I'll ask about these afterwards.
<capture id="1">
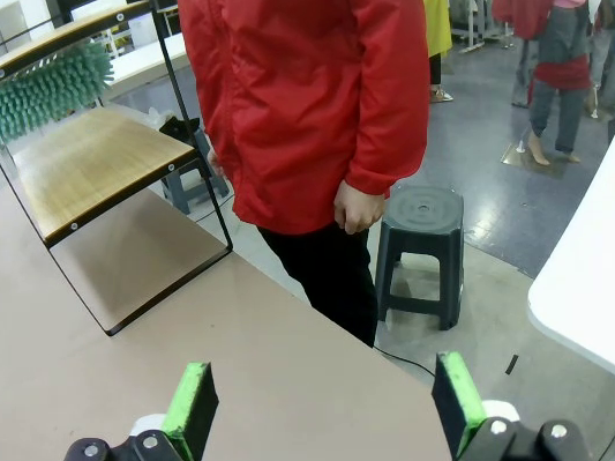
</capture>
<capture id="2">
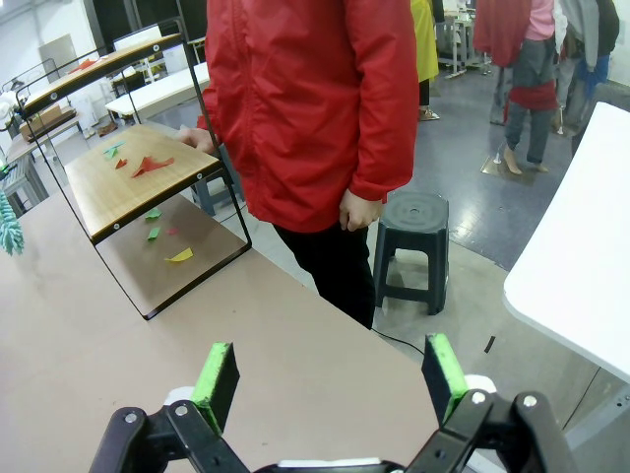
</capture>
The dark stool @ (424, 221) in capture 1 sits 127.6 cm from the camera.
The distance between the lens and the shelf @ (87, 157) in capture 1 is 52.3 cm.
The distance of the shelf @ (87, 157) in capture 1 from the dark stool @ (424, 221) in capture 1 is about 101.4 cm.
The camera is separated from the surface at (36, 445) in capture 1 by 35.7 cm.
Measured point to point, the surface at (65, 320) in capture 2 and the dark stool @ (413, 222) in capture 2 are 113.3 cm apart.
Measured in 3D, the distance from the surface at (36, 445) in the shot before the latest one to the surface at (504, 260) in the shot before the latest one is 173.1 cm.
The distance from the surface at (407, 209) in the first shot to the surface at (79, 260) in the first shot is 101.7 cm.
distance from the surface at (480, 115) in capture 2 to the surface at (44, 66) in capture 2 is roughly 572.0 cm
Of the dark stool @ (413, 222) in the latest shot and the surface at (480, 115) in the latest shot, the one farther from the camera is the surface at (480, 115) in the latest shot.
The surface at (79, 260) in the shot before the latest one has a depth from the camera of 61.5 cm.
